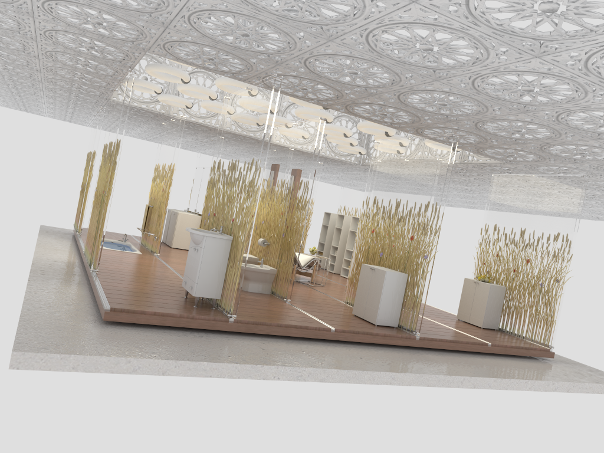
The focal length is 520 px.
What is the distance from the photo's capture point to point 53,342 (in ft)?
13.6

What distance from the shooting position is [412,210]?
707 cm

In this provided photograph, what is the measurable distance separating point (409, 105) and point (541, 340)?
416 centimetres

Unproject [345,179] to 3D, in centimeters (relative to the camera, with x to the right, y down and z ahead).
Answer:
(115, -124, 1385)

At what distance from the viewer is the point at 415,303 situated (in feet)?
22.0

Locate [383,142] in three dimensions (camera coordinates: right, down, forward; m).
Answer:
(1.24, -1.28, 7.99)

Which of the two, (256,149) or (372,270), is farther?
(372,270)

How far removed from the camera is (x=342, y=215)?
1320 centimetres

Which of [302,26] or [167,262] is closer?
[302,26]

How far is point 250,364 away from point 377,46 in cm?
301

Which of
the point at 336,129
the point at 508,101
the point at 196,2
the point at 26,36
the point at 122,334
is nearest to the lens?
the point at 196,2

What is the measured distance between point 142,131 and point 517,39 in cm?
1329

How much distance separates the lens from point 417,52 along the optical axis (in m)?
4.58

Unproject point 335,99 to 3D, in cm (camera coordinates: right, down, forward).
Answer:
(44, -166, 683)

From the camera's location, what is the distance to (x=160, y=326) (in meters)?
5.29

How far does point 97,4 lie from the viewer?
494 cm

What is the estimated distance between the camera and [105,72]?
8005 millimetres

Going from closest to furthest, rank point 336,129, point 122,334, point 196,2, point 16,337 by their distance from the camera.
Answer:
point 16,337
point 196,2
point 122,334
point 336,129

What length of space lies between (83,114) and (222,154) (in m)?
8.93

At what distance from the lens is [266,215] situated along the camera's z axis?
8.35 meters

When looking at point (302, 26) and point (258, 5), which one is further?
point (302, 26)

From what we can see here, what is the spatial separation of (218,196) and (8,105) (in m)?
12.1

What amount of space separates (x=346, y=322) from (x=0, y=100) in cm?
1291
